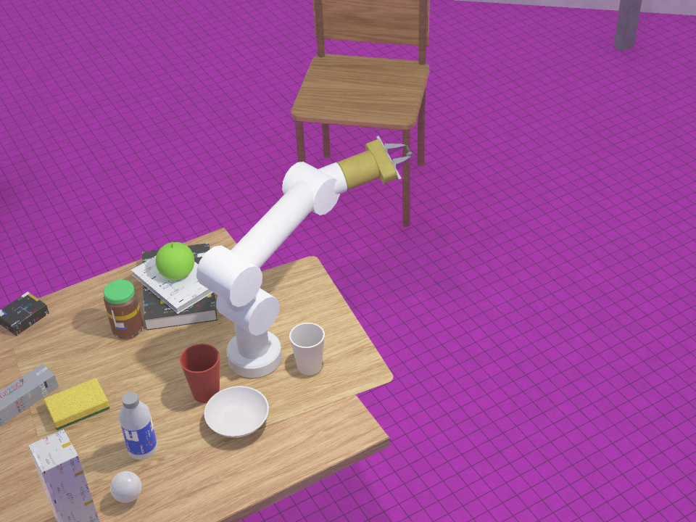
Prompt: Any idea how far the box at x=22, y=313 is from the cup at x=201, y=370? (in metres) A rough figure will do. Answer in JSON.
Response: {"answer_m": 0.5}

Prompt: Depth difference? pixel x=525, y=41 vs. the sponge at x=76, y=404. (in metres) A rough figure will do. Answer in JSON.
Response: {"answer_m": 2.8}

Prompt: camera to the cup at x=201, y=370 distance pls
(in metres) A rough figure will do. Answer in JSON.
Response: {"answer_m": 2.1}

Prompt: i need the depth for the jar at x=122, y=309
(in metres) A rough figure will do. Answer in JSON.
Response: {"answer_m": 2.2}

